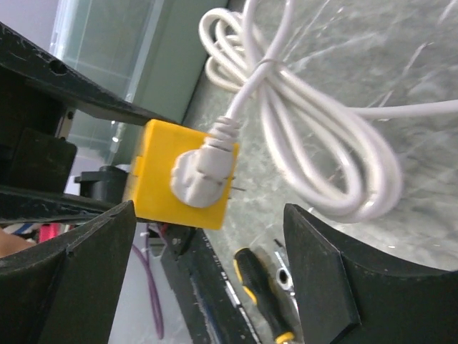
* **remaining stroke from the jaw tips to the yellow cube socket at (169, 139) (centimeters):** 5
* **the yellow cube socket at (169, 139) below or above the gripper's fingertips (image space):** above
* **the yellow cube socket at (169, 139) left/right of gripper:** left
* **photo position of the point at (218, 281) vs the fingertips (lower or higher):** lower
